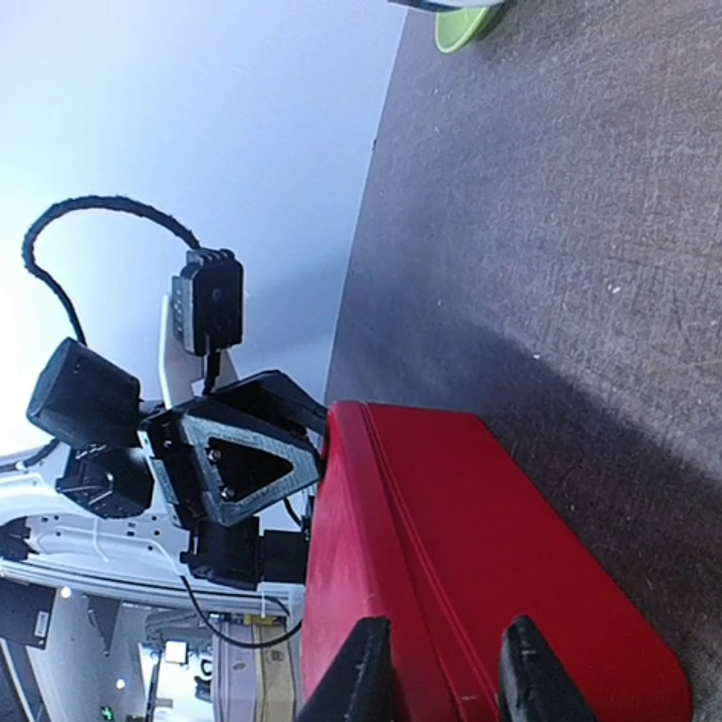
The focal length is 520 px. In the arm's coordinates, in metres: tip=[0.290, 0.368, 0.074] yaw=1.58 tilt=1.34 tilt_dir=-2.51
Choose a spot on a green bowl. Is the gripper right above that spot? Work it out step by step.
Green bowl: at (457, 26)
Going straight down, the gripper lands at: (669, 615)
Error right in the image ≈ -0.039 m
Error up in the image ≈ 0.345 m
Image right, in the arm's axes = (cos(yaw), sin(yaw)) = (cos(1.58), sin(1.58)) = (-0.009, 1.000)
Image up, in the arm's axes = (-sin(yaw), cos(yaw)) = (-1.000, -0.009)
Move = error right · image right + error up · image up = -0.039 · (-0.009, 1.000) + 0.345 · (-1.000, -0.009) = (-0.345, -0.042) m
Target = tip + move = (0.290, 0.368) + (-0.345, -0.042) = (-0.055, 0.326) m
Length of the move = √((-0.345)² + (-0.042)²) = 0.348 m
Lined up (within 0.02 m)? 0.348 ≥ 0.02, so no
